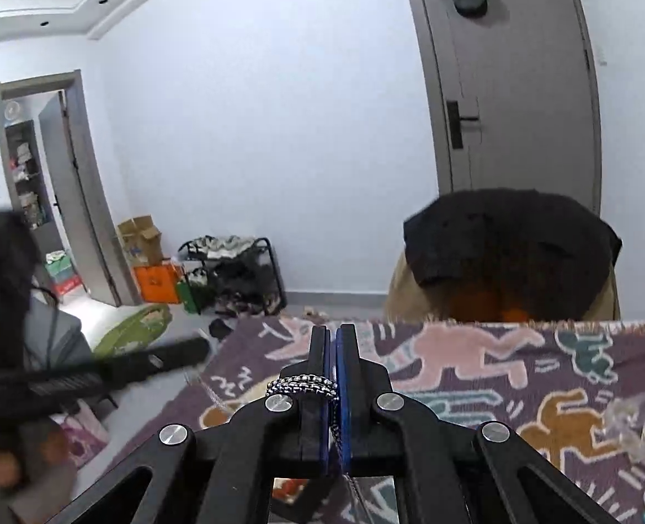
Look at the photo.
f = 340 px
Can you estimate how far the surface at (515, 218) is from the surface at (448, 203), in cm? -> It comes to 16.1 centimeters.
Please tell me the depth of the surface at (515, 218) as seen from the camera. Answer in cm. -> The surface at (515, 218) sits about 64.1 centimeters away.
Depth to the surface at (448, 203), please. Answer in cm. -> 73.8 centimeters.
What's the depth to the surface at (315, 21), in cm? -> 145.3 centimeters from the camera.
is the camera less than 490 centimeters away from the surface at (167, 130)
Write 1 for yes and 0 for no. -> 1
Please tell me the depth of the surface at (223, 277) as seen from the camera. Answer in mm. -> Estimated at 2096 millimeters.
